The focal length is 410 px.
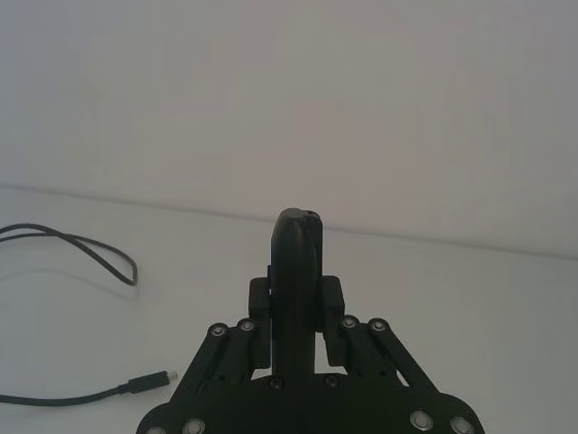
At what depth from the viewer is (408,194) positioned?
0.525 metres

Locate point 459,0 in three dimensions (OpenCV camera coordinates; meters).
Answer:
(0.179, -0.228, 0.426)

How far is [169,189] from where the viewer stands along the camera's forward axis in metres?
0.609

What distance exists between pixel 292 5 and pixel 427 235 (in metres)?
0.337

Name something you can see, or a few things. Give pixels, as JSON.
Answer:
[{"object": "thin black cable", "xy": [52, 234]}]

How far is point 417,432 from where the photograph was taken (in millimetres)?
99

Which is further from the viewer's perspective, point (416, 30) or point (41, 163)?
point (41, 163)

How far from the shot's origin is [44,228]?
51.9cm

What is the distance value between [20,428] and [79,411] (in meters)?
0.040

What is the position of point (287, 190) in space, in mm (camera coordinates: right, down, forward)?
(-2, -37, 566)

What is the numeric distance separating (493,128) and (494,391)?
0.923 feet

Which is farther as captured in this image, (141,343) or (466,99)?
(466,99)

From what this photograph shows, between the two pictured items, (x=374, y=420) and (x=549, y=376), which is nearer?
(x=374, y=420)

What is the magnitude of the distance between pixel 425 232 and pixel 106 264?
0.403m

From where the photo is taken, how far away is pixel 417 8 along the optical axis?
0.434 meters

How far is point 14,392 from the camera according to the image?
1.035 feet

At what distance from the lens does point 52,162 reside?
2.070ft

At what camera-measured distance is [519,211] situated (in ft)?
1.664
